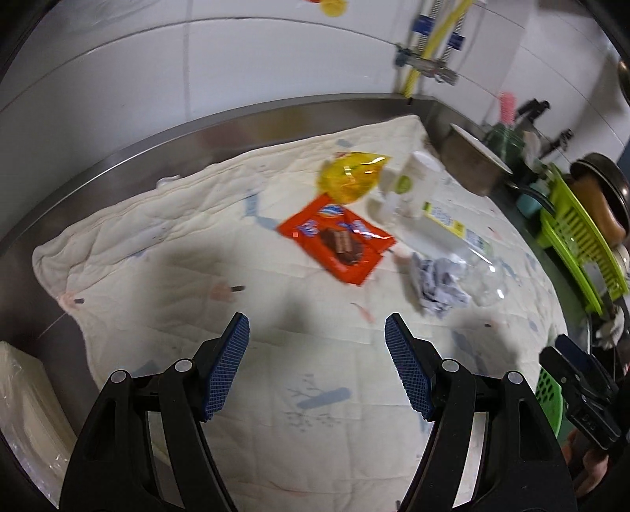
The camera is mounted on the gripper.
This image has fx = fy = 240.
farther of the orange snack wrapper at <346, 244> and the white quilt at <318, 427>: the orange snack wrapper
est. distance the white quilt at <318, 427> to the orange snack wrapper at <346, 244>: 18.5 cm
